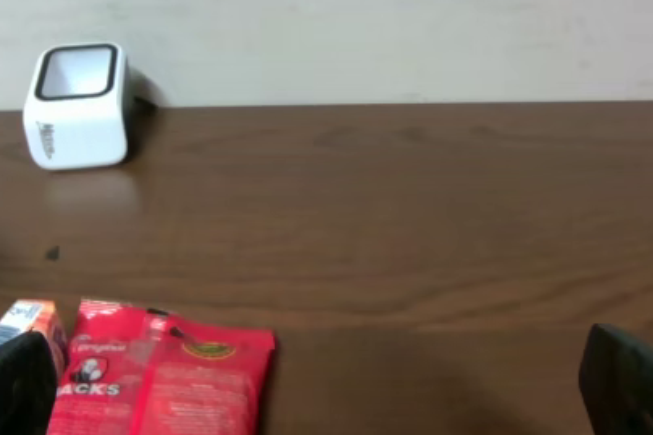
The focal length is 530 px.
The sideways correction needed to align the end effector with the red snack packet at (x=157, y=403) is 2.7 inches left.
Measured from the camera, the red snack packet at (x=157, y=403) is 9.3 inches away.
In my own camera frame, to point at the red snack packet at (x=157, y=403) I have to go down.
